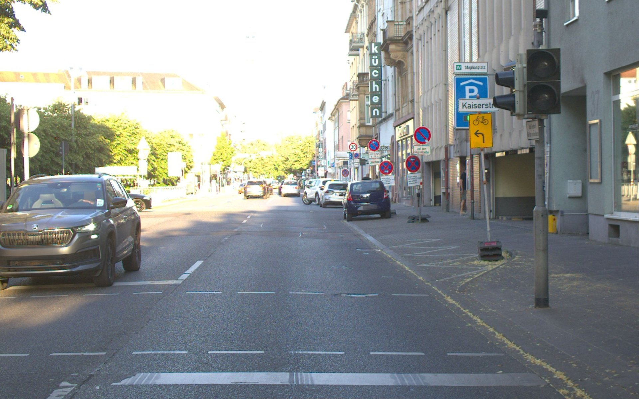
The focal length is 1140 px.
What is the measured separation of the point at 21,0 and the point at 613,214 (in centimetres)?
1409

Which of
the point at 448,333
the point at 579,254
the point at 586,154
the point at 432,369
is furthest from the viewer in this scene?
the point at 586,154

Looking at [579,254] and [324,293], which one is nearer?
[324,293]

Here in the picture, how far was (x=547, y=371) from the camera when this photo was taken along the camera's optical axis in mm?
9254

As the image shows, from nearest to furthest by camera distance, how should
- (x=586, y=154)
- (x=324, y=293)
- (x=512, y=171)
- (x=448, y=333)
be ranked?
1. (x=448, y=333)
2. (x=324, y=293)
3. (x=586, y=154)
4. (x=512, y=171)

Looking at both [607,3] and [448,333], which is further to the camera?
[607,3]

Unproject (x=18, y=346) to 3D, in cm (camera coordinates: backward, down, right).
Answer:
(-1056, 139, -276)

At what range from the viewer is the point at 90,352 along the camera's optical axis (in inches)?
401

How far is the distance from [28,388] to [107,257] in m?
8.08

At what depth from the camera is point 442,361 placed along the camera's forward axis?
31.8 feet

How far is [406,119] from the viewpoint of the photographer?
6589 centimetres

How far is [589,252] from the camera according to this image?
789 inches

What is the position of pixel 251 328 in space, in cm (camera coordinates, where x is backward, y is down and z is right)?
(-1173, 136, -68)

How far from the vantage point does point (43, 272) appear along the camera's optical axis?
1625 centimetres

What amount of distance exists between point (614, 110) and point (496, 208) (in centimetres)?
1571

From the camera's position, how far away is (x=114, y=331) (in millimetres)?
11574

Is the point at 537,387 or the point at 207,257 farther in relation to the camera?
the point at 207,257

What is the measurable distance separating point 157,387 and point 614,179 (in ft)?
50.6

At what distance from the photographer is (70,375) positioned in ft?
29.7

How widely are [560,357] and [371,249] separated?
634 inches

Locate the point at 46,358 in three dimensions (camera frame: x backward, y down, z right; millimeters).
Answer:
(-9945, 1416, -2363)

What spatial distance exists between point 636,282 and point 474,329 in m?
4.18

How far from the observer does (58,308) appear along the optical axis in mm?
13767
